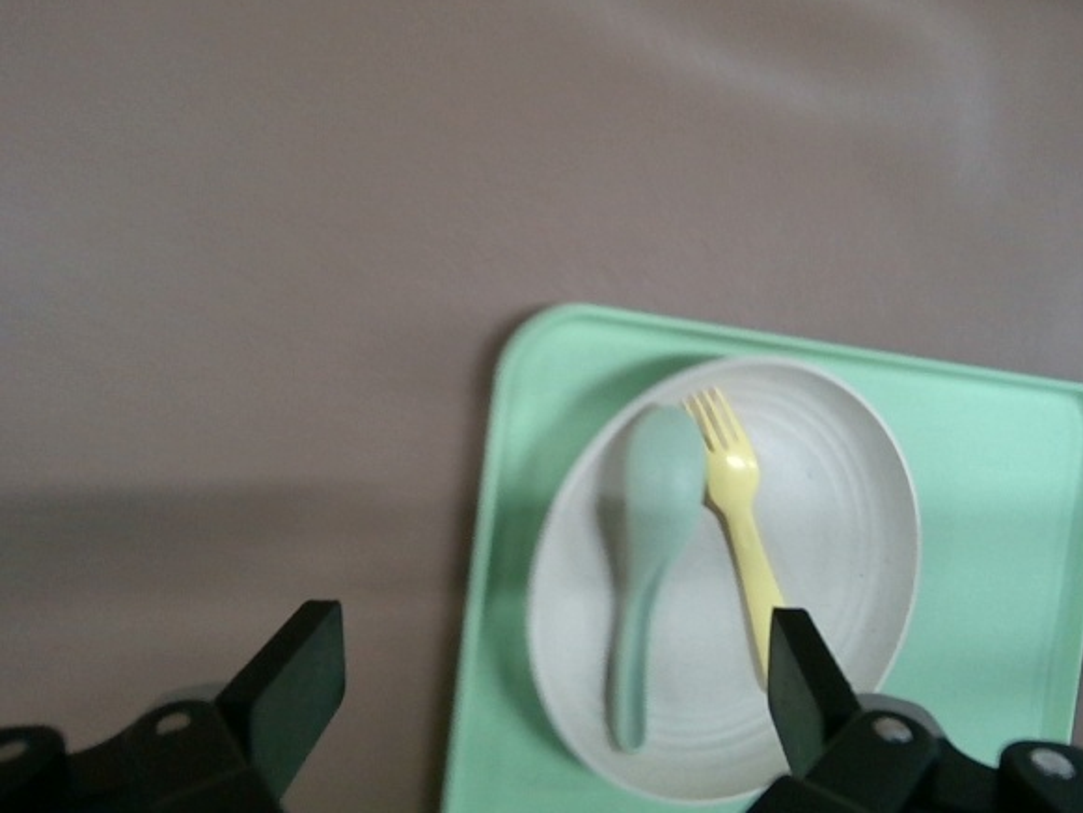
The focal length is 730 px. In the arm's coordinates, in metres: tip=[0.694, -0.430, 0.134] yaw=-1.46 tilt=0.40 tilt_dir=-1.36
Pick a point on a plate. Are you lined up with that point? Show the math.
Plate: at (839, 478)
Going straight down, the gripper lands at: (445, 516)
Error right in the picture ~ 0.174 m
Error up in the picture ~ 0.004 m
Picture right, in the arm's axes = (cos(yaw), sin(yaw)) = (cos(-1.46), sin(-1.46)) = (0.111, -0.994)
Picture up, in the arm's axes = (-sin(yaw), cos(yaw)) = (0.994, 0.111)
Move = error right * picture right + error up * picture up = 0.174 * (0.111, -0.994) + 0.004 * (0.994, 0.111) = (0.023, -0.173) m
New position = tip + move = (0.694, -0.430) + (0.023, -0.173) = (0.717, -0.603) m
Distance to move = sqrt(0.023**2 + (-0.173)**2) = 0.175 m
Lined up (within 0.02 m)? 0.175 >= 0.02, so no
